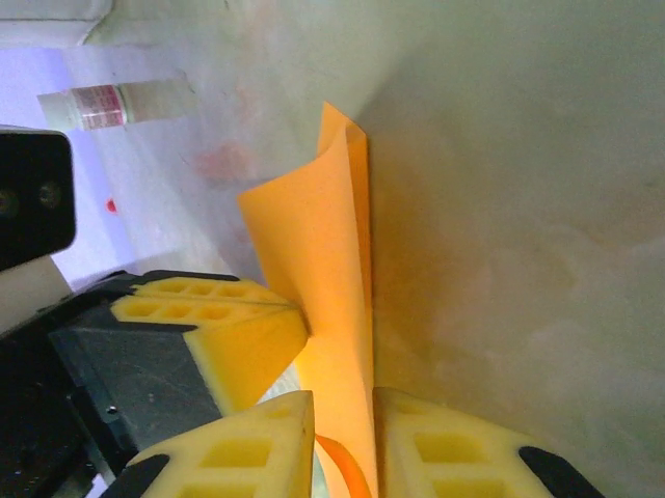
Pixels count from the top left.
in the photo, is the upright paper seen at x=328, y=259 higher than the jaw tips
yes
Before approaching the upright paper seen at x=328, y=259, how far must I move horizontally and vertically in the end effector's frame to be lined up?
left 0.4 cm; up 2.2 cm
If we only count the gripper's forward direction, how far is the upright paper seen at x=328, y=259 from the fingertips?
3.3 cm
